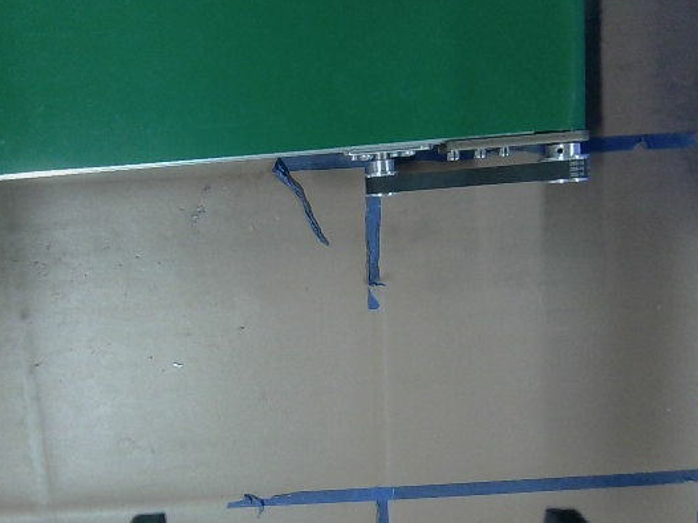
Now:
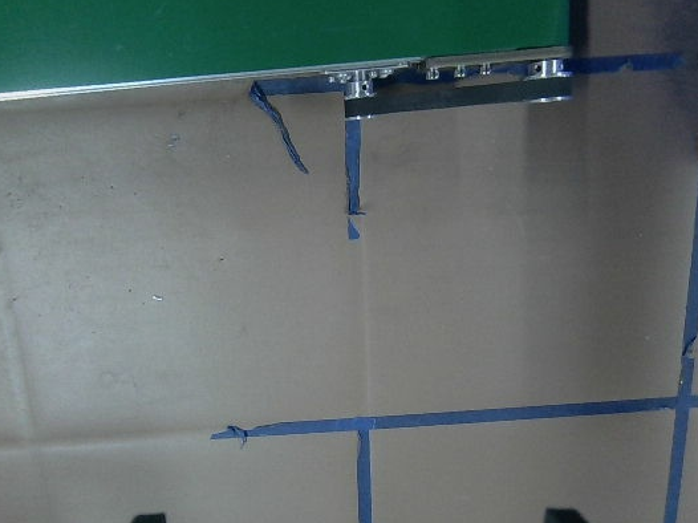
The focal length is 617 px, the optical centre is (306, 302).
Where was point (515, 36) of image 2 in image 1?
[533, 121]
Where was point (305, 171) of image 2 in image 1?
[326, 243]
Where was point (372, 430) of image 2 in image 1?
[391, 501]
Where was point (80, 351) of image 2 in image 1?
[99, 417]
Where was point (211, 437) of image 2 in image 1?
[228, 505]
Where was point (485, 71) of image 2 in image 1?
[504, 153]
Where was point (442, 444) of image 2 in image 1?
[462, 515]
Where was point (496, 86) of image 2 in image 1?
[515, 167]
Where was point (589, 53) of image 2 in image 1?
[603, 133]
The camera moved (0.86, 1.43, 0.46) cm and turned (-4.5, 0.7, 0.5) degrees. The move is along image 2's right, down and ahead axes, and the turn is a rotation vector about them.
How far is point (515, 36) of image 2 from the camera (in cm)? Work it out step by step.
Match in image 1: (533, 121)
Lens distortion: small
With the camera's turn undone = (533, 121) rotated by (4.5, -0.7, -0.5) degrees = (529, 66)
Disparity in y = 66 - 36 = 30 px
Pixels from centre = 66 - 302 = -236 px
Depth = (focal length * move down - pixels from centre * move ahead) / disparity = (617 * 1.43 - (-236) * 0.46) / 30 = (882.31 - (-108.56)) / 30 = 990.87 / 30 = 33.0 cm
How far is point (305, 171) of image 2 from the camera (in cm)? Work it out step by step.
Match in image 1: (326, 243)
Lens distortion: small
With the camera's turn undone = (326, 243) rotated by (4.5, -0.7, -0.5) degrees = (318, 194)
Disparity in y = 194 - 171 = 23 px
Pixels from centre = 194 - 302 = -108 px
Depth = (focal length * move down - pixels from centre * move ahead) / disparity = (617 * 1.43 - (-108) * 0.46) / 23 = (882.31 - (-49.68)) / 23 = 931.99 / 23 = 40.5 cm
